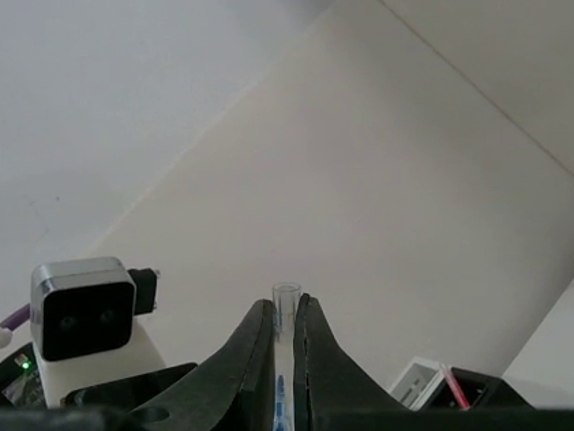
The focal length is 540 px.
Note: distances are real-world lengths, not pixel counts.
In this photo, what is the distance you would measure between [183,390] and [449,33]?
2.701ft

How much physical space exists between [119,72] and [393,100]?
1.360ft

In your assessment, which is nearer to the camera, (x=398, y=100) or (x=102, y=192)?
(x=102, y=192)

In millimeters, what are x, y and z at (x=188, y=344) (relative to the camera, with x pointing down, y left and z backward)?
(178, 135, -742)

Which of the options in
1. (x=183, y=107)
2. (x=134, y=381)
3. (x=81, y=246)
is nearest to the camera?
(x=134, y=381)

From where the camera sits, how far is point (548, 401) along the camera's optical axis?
617mm

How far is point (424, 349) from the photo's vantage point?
77.4 centimetres

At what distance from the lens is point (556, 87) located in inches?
28.62

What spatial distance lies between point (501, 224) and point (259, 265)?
0.378 metres

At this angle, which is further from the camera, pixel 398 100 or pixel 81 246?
pixel 398 100

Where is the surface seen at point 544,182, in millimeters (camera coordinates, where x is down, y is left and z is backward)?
(-53, -410, -840)

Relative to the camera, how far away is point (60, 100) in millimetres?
797

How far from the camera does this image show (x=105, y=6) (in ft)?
2.716

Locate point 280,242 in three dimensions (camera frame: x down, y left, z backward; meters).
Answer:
(0.039, 0.009, -0.781)

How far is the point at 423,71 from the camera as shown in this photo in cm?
85.2

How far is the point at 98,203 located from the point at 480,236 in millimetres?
568

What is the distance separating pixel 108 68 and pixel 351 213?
1.369ft

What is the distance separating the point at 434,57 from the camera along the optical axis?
0.858 metres

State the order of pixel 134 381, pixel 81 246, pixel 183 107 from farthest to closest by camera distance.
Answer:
1. pixel 183 107
2. pixel 81 246
3. pixel 134 381

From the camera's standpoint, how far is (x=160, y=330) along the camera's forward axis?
29.18 inches

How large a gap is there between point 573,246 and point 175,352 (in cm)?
62.7

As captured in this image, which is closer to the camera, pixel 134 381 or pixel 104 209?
pixel 134 381

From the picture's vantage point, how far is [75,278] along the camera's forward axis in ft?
0.799
